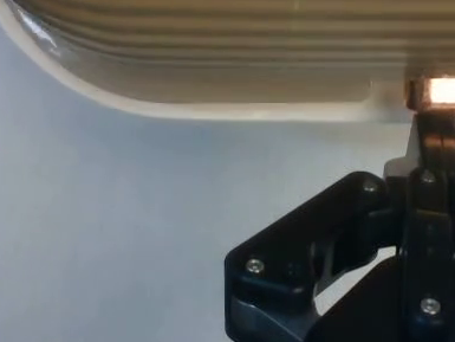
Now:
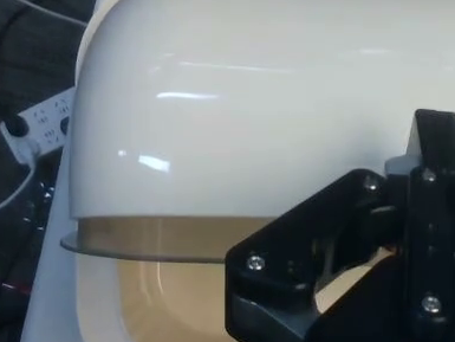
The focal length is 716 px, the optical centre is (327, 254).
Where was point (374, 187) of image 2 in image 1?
moved
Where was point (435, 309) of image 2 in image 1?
moved
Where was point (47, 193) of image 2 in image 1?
out of view
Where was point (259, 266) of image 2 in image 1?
moved
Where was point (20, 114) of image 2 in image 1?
out of view
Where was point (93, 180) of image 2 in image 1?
out of view
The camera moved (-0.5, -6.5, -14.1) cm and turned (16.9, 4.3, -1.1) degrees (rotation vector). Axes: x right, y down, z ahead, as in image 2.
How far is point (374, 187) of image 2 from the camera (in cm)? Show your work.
Same point in image 1: it moved, so can't triangulate
Depth by eye ≈ 18.5 cm
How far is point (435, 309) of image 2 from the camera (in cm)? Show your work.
Same point in image 1: it moved, so can't triangulate
Depth by eye ≈ 13.6 cm
